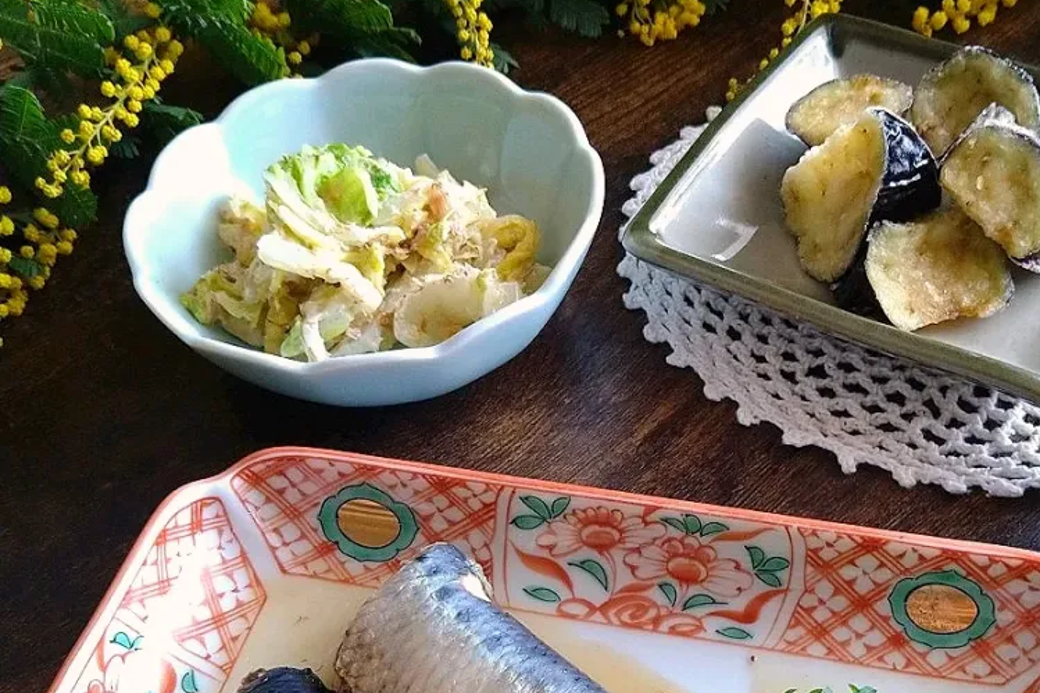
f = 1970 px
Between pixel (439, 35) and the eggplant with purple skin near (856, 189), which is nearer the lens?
The eggplant with purple skin near (856, 189).
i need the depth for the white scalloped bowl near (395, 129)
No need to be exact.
Around 21 inches.
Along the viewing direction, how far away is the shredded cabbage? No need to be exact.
Around 19 inches.
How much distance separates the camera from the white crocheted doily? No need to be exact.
Around 20 inches.
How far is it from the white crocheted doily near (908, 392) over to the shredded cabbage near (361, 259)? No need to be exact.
Around 6 inches.
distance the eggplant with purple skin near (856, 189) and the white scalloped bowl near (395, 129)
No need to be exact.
Around 5 inches.
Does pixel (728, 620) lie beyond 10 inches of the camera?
Yes.
